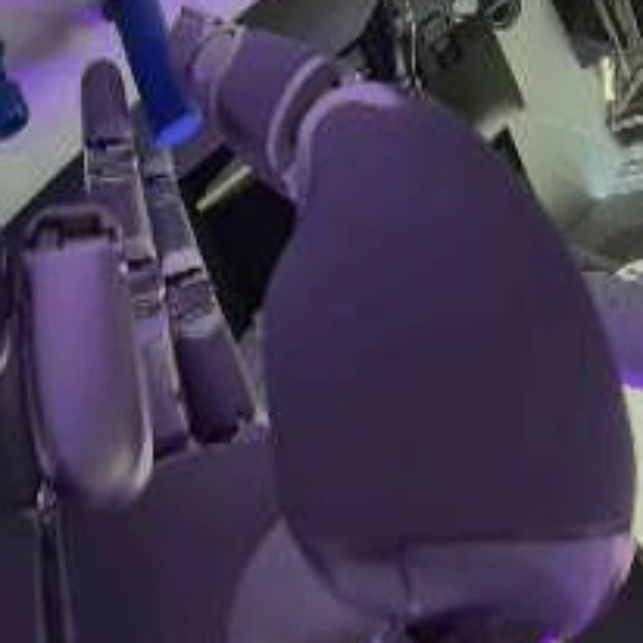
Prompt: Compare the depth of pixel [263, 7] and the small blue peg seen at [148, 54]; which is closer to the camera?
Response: The small blue peg seen at [148, 54] is closer to the camera.

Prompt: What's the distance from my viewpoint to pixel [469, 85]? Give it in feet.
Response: About 5 ft from the camera.

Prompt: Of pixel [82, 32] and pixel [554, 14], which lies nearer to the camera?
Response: Pretty sure it's pixel [82, 32].

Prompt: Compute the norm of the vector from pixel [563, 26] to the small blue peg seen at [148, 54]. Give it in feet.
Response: 12 ft or so.

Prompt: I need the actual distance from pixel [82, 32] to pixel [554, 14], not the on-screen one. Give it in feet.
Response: Approximately 12 ft.

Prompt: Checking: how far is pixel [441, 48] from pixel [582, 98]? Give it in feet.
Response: My estimate is 7 ft.

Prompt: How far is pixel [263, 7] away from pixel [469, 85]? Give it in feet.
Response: It's about 5 ft.

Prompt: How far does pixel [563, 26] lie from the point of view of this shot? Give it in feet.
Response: 9 ft.

